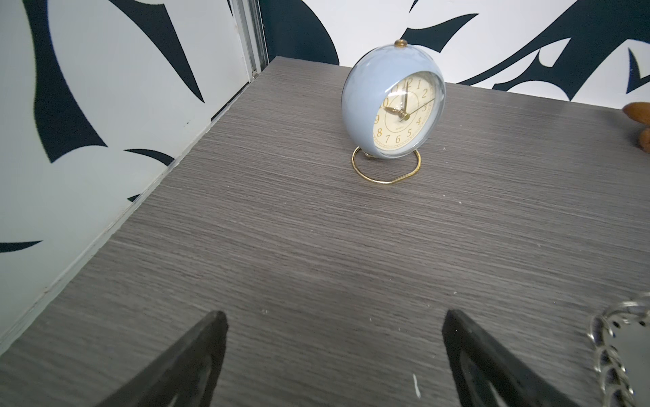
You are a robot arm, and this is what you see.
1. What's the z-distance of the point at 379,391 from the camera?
I'd say 13.0 centimeters.
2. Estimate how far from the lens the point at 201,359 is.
8.0 centimeters, roughly.
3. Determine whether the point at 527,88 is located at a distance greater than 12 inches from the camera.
Yes
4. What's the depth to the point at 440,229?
The point at 440,229 sits about 19.7 centimeters away.
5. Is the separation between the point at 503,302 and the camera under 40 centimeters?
Yes
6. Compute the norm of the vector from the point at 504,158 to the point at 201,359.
Straight line: 31.1 centimeters.
